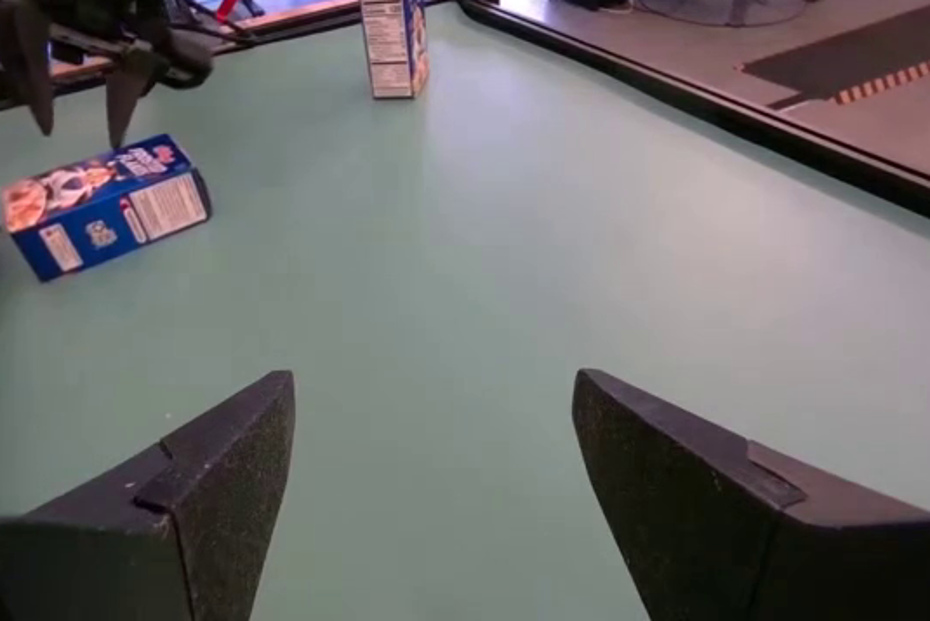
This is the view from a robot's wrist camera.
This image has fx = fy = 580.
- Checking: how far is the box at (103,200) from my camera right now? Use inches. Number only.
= 14.6
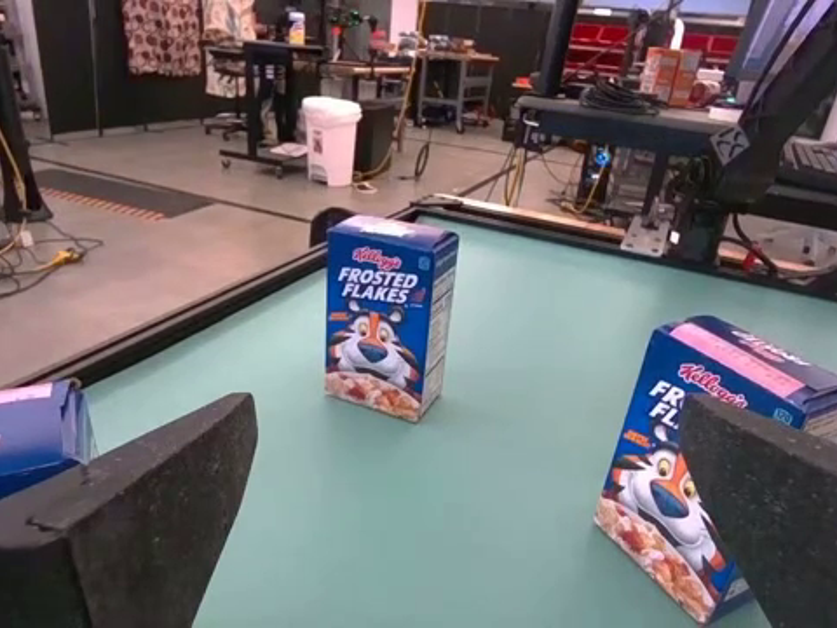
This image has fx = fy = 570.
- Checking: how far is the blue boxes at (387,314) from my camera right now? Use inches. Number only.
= 14.1
